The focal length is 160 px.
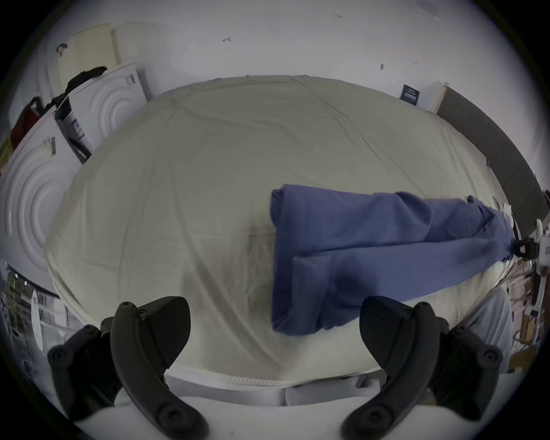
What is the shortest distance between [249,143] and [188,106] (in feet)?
1.077

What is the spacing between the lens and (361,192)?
20.1 cm

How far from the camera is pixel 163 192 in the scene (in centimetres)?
19.7

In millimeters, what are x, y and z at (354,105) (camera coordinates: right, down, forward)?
(245, -354, 380)

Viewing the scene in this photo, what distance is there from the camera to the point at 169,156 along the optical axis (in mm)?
239

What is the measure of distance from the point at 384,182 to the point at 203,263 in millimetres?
274

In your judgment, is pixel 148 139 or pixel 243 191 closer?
pixel 243 191

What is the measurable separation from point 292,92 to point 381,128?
0.282 metres

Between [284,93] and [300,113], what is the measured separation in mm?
162

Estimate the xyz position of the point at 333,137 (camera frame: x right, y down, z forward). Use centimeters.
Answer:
(10.9, -15.6, 26.6)

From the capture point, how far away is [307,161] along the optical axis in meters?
0.227

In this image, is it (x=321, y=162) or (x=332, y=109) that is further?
(x=332, y=109)

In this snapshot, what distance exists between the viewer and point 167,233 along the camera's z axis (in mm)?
168

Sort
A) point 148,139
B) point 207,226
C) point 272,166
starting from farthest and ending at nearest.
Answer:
point 148,139 > point 272,166 > point 207,226

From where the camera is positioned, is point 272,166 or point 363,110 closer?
point 272,166

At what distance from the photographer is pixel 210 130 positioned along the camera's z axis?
0.899 ft

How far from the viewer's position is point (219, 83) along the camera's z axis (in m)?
0.507

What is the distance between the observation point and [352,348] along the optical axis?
123 mm

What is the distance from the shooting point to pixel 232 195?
0.194 metres

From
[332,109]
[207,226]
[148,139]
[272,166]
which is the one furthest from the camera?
[332,109]

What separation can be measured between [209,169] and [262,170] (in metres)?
0.078

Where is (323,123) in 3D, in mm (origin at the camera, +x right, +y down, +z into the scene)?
(101, -205, 294)

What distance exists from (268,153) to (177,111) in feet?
1.220
